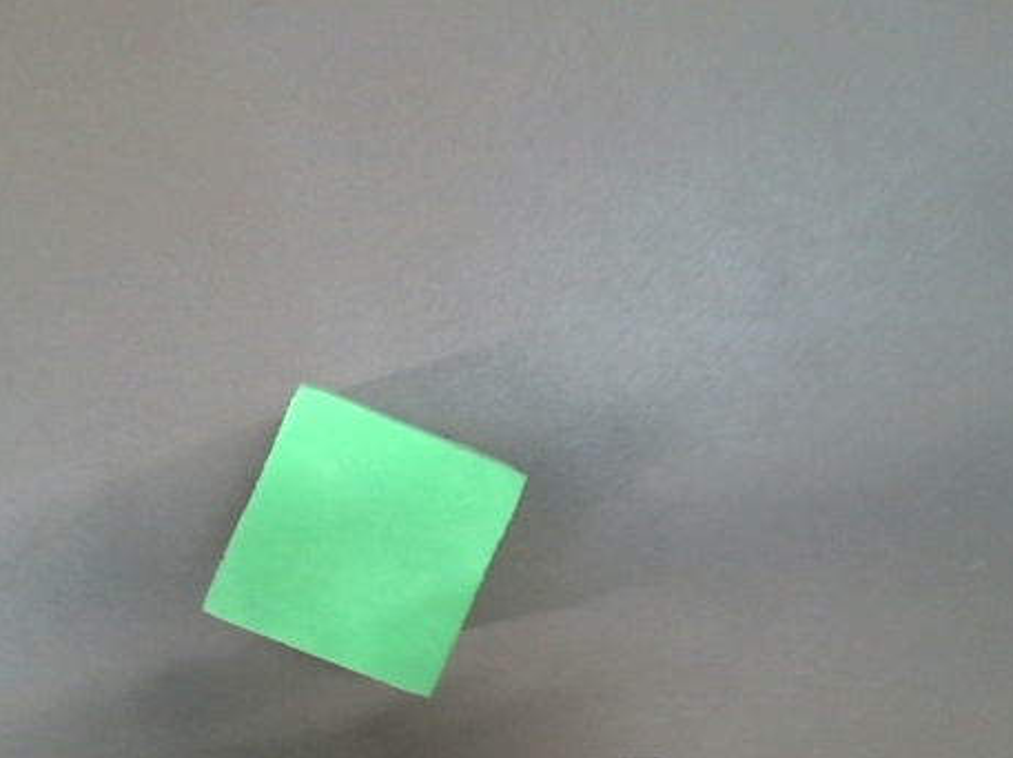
[INFO] the green block grip opening (centimetres): 5.7
